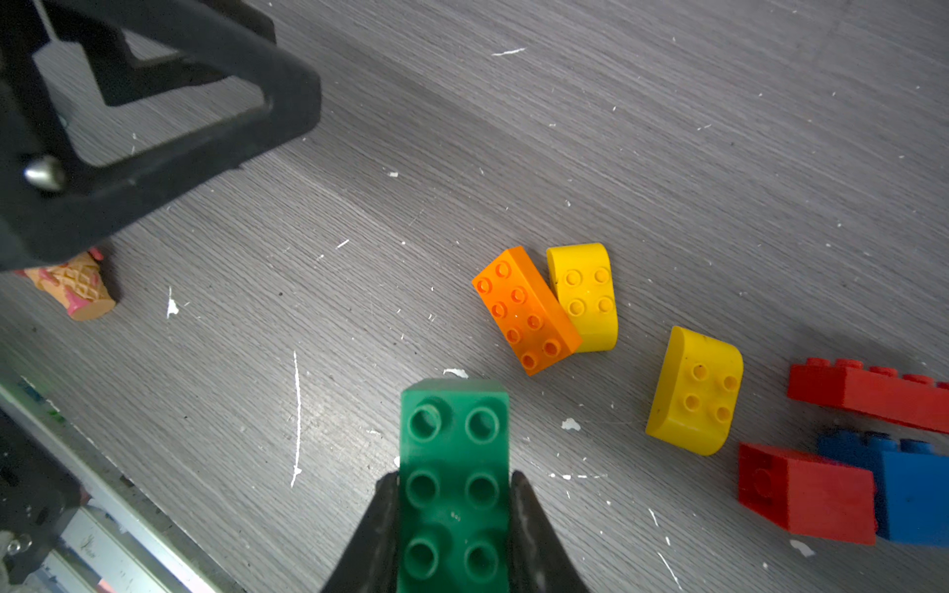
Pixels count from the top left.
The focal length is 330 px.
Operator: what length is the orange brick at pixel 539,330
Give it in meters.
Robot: 0.061 meters
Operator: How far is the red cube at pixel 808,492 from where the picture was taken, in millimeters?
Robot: 158 millimeters
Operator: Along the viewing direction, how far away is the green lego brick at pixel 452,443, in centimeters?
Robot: 9.2 centimeters
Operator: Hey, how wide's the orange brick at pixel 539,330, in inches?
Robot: 1.4 inches
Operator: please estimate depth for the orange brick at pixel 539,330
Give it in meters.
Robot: 0.182 meters
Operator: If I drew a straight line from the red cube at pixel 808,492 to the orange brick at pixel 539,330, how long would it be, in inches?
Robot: 5.7 inches
